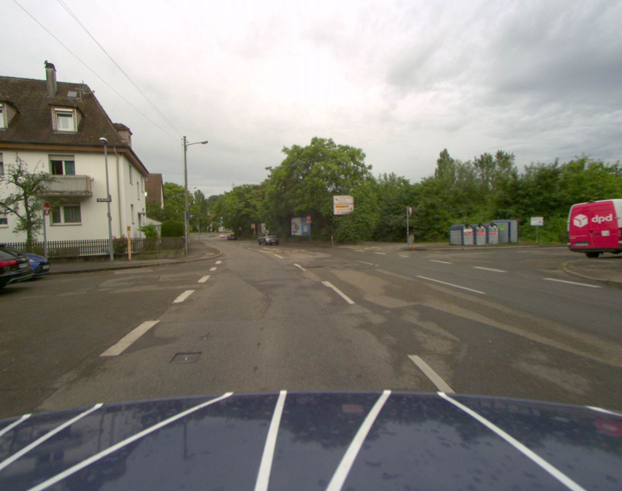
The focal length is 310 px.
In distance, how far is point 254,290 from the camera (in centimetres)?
897

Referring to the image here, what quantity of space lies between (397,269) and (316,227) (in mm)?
21965

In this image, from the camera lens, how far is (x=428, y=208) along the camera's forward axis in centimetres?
3260

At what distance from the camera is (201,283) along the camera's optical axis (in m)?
10.2

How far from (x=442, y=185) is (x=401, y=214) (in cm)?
542

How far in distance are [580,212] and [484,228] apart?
984cm

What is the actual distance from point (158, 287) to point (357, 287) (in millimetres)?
6171

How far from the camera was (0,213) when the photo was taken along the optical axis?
528 inches

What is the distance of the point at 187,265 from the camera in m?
15.5

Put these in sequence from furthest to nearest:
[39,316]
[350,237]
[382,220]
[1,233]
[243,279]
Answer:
[382,220] → [350,237] → [1,233] → [243,279] → [39,316]

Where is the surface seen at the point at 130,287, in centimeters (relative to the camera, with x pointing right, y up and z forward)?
(-577, -134, 933)

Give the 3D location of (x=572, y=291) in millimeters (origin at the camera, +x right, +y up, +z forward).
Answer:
(6547, -1149, 8442)

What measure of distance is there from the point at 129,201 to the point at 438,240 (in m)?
28.2

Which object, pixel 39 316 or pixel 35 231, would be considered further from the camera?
pixel 35 231

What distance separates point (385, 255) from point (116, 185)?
17.4 meters

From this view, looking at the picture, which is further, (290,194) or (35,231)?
(290,194)

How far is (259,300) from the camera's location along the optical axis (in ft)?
25.4

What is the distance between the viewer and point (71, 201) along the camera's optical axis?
17220mm

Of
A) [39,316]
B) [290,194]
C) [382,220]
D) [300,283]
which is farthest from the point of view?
[382,220]

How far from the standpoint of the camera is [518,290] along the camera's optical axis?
28.1ft

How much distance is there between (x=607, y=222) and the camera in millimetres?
14190

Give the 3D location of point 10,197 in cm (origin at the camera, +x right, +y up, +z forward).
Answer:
(-1494, 238, 1387)

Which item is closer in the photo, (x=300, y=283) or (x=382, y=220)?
(x=300, y=283)
